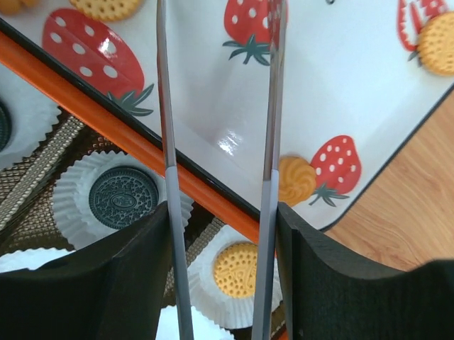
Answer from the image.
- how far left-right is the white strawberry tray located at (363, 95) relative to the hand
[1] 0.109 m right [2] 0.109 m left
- 1
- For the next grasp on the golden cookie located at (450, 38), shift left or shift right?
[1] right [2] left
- 1
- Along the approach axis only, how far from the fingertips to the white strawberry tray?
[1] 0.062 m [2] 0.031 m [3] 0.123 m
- 3
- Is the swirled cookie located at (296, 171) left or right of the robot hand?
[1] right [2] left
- 1
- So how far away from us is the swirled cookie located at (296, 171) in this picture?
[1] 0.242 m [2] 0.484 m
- 1
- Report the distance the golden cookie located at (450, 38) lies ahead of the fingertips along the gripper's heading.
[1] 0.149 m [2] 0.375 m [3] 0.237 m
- 1
